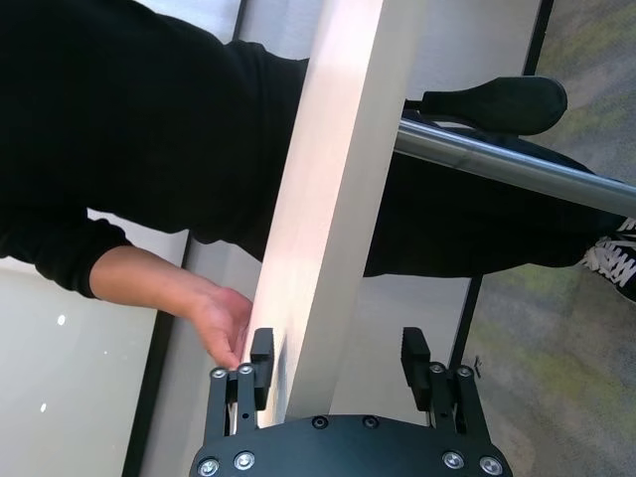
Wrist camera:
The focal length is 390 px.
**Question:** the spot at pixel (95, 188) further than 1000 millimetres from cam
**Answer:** no

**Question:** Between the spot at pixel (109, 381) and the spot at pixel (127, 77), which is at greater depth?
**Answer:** the spot at pixel (109, 381)

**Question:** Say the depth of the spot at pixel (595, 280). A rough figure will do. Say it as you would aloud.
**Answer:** nine hundred twenty-seven millimetres

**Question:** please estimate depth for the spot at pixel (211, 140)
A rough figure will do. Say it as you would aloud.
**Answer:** five hundred ninety-two millimetres

